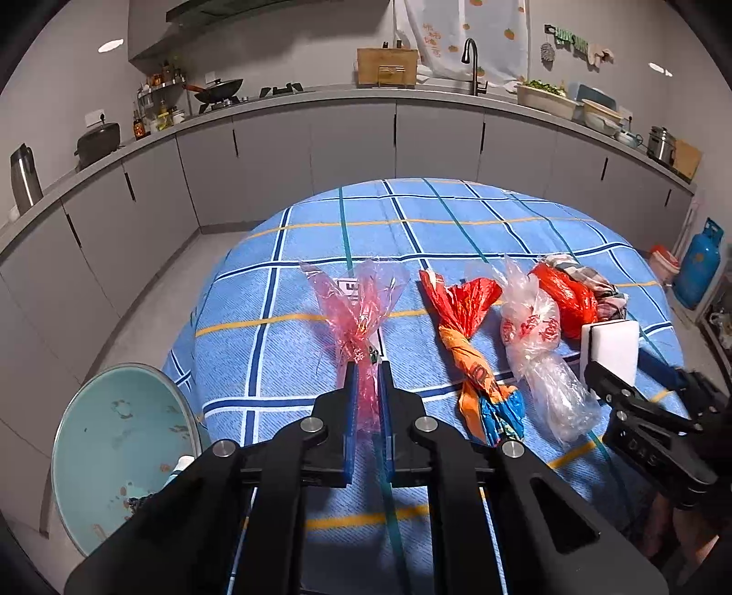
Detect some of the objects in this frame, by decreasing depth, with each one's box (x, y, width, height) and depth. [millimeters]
1. black wok: [194, 79, 49, 30]; 1133 mm
2. plaid cloth: [544, 254, 84, 67]; 213 mm
3. plaid cloth: [164, 179, 519, 416]; 197 mm
4. red plastic bag: [531, 262, 66, 77]; 192 mm
5. clear plastic bag: [492, 257, 108, 186]; 177 mm

